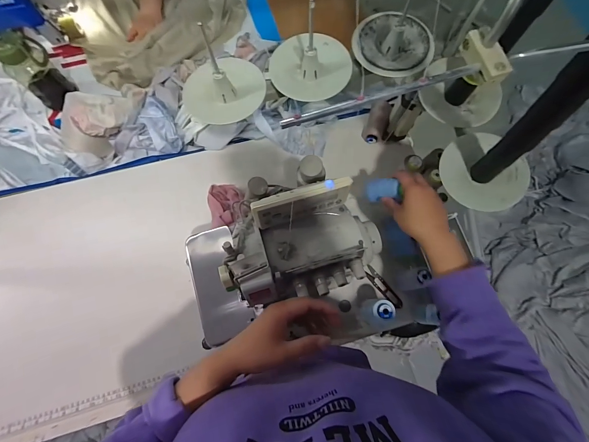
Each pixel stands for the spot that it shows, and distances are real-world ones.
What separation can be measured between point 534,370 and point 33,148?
1132mm

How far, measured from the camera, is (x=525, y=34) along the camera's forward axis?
14.08 inches

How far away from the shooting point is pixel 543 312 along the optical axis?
1.286 metres

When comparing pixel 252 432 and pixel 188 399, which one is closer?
pixel 252 432

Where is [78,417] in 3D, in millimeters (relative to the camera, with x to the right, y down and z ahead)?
(-428, 389, 580)

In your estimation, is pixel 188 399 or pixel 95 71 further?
pixel 95 71

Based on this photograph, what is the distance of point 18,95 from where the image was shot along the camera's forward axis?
830mm

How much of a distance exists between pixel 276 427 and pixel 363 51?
0.508m

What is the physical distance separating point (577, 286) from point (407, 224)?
1324mm

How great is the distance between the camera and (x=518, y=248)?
4.599ft

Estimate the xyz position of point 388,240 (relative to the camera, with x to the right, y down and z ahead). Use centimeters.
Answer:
(22.1, 4.6, 68.0)

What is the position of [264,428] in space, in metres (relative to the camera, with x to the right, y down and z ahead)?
(-0.028, 0.194, 0.272)

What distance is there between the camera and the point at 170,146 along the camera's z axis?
76.3 cm

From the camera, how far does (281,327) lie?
0.349 m

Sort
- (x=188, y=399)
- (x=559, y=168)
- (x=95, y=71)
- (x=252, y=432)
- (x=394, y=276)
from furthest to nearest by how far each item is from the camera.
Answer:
(x=559, y=168)
(x=95, y=71)
(x=394, y=276)
(x=188, y=399)
(x=252, y=432)

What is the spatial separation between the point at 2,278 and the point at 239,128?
2.110 feet

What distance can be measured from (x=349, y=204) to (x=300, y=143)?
20.4 centimetres

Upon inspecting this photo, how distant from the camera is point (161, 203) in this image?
799 millimetres

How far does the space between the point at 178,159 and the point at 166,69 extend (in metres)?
0.265

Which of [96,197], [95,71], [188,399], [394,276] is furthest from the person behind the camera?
[95,71]

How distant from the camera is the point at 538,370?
33.8cm

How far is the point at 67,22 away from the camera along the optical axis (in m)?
0.840

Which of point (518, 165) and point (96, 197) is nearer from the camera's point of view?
point (518, 165)
